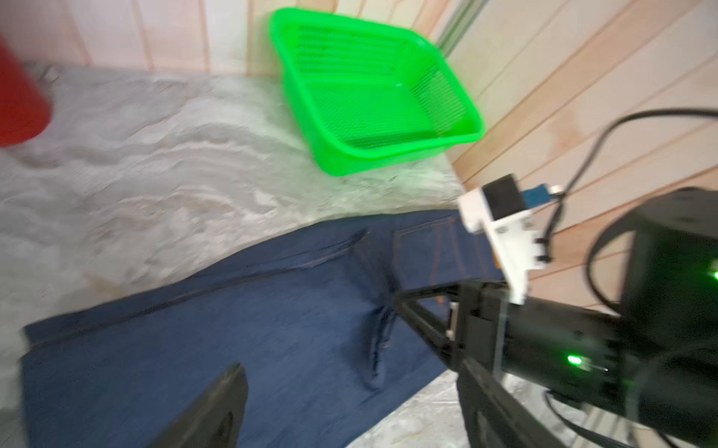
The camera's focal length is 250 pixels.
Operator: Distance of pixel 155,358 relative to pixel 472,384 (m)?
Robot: Roughly 0.284 meters in a straight line.
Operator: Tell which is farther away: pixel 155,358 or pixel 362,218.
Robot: My answer is pixel 362,218.
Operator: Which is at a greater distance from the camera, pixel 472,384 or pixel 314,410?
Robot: Pixel 314,410 is farther.
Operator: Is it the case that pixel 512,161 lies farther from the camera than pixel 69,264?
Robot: yes
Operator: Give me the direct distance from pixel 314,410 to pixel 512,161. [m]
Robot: That's roughly 0.562 meters.
